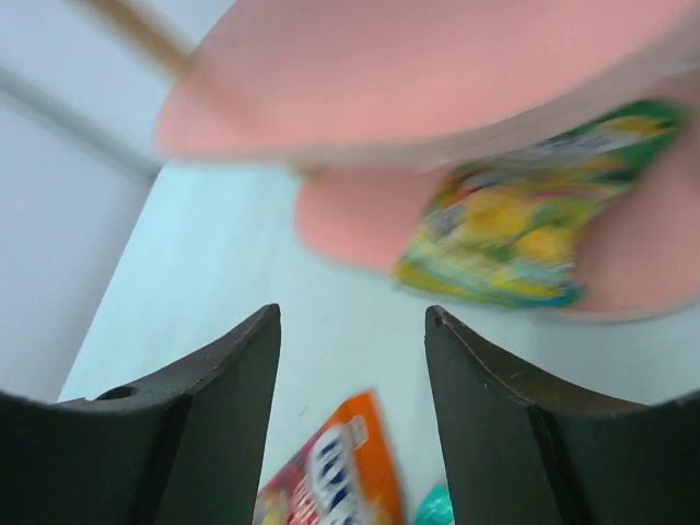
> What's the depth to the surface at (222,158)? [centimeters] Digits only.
24.0
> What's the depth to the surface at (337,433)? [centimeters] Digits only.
32.5
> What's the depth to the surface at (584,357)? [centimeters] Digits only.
25.7
